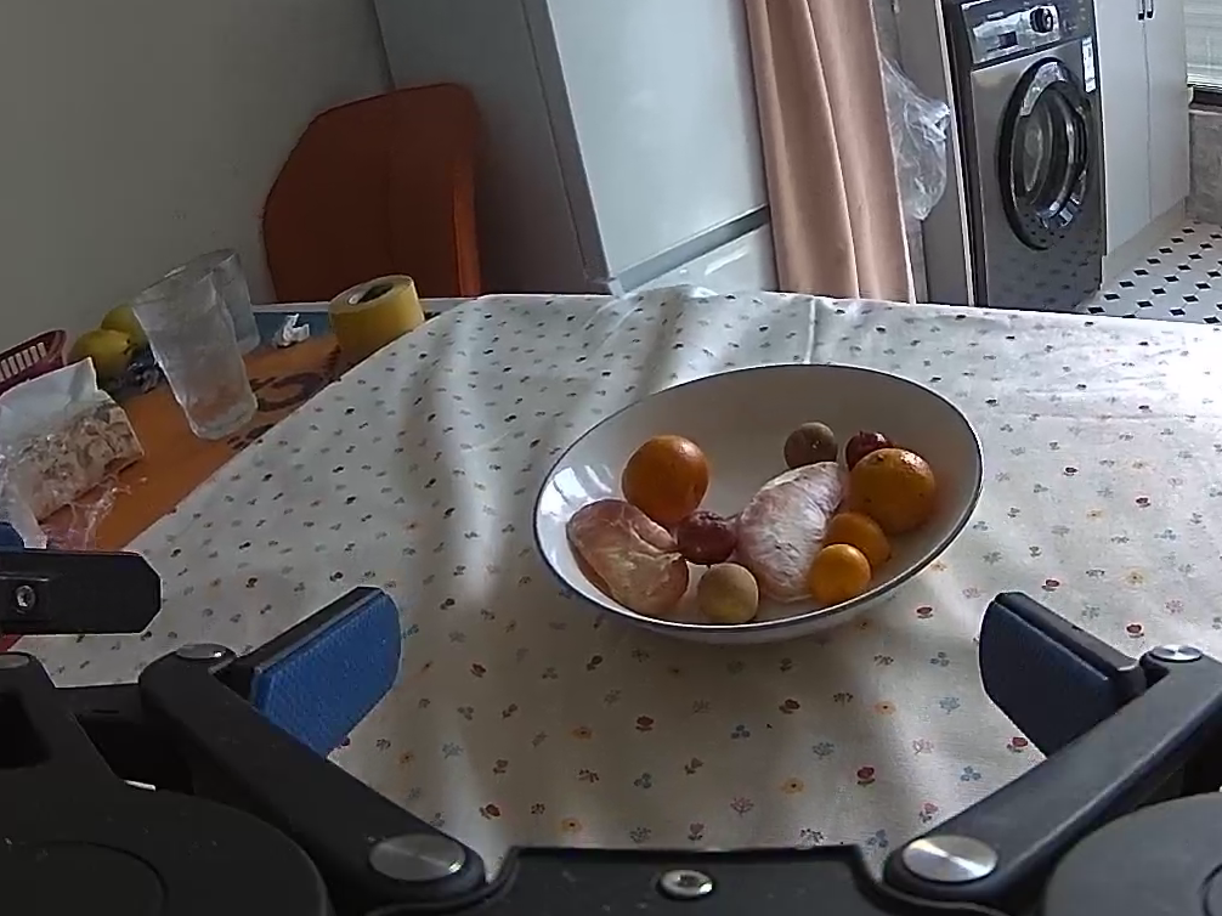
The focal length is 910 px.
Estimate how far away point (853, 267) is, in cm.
147.2
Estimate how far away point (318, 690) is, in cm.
10.3
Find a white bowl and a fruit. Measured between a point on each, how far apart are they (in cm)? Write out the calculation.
White bowl: at (742, 413), depth: about 49.1 cm
Fruit: at (668, 474), depth: about 43.0 cm
Difference across the image: about 4.7 cm
Depth difference = 49.1 - 43.0 = 6.1 cm
Straight-line distance = sqrt(difference across the image^2 + depth difference^2) = sqrt(4.7^2 + 6.1^2) = 7.7 cm
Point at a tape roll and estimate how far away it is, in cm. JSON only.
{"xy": [371, 315], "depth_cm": 72.7}
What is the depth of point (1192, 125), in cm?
241.6
